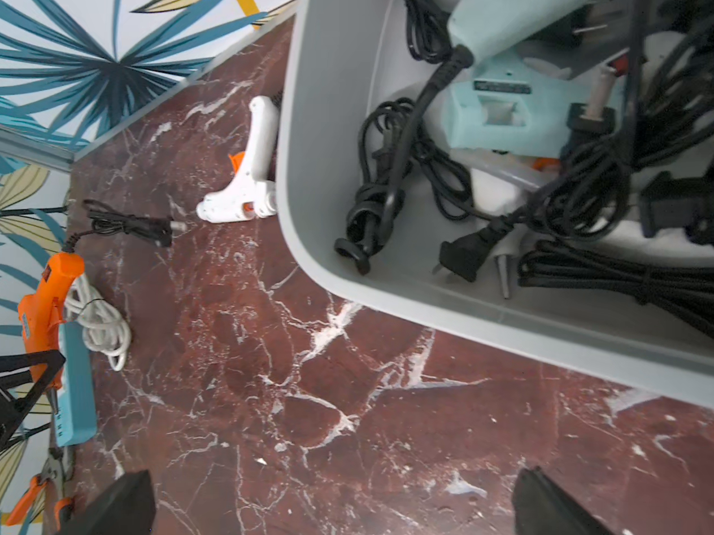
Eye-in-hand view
- The storage box at 325,87 — how far ahead of the fingertips along the approach axis? (in centimeters)
- 22.8 cm
- What planar nudge makes the fingers point straight at the storage box at 325,87? (in centimeters)
- left by 0.5 cm; up by 7.8 cm
